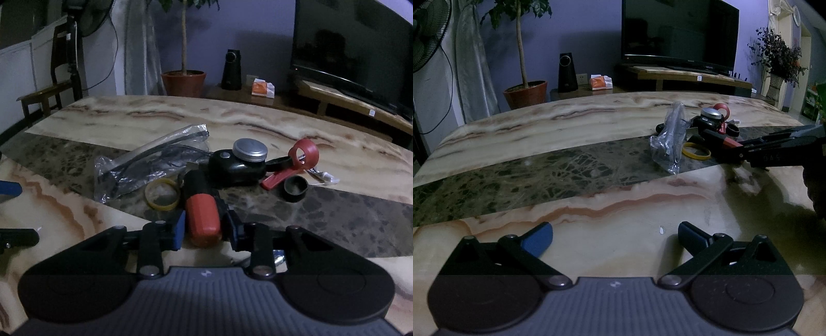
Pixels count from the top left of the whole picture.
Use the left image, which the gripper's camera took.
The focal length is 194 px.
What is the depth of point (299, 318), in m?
0.033
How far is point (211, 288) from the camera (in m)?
0.048
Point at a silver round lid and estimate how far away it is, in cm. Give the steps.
Position in the image: (249, 151)
Opposite edges: (232, 146), (267, 153)
Size in pixels = sqrt((267 - 232)^2 + (153 - 146)^2) = 36 px
Real size ≈ 3.8 cm
Depth = focal length * real size / size in pixels = 194 * 3.8 / 36 = 20.5 cm
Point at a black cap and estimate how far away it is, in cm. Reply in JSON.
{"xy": [296, 188], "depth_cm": 20.3}
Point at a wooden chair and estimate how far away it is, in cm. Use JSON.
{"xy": [54, 85], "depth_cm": 93.1}
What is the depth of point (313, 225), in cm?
16.6
